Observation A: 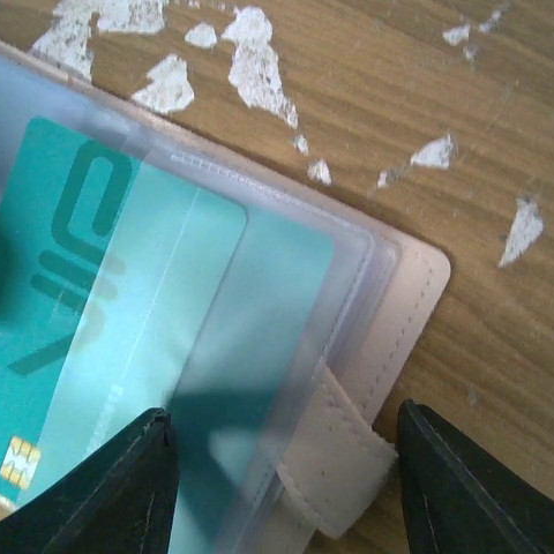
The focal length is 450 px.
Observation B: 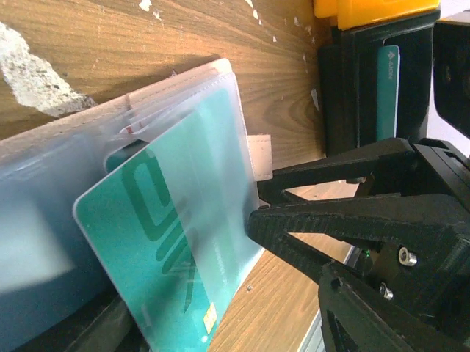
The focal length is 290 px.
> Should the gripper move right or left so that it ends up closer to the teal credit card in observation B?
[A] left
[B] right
B
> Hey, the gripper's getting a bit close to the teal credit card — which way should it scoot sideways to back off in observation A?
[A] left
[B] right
B
